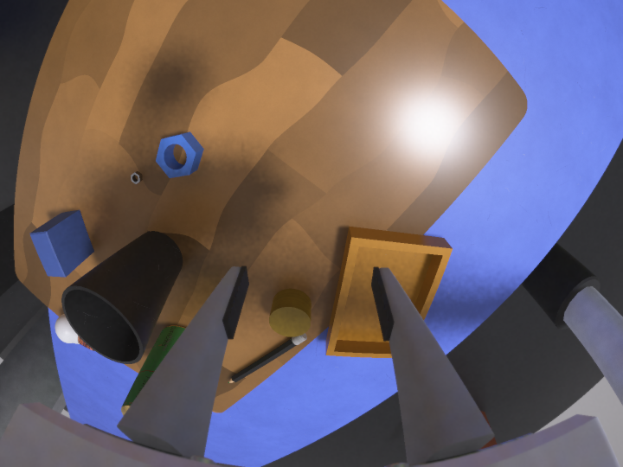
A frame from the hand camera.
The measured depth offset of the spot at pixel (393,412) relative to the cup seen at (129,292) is 161 cm.
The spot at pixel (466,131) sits 20 cm from the camera.
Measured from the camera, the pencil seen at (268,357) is 30 cm away.
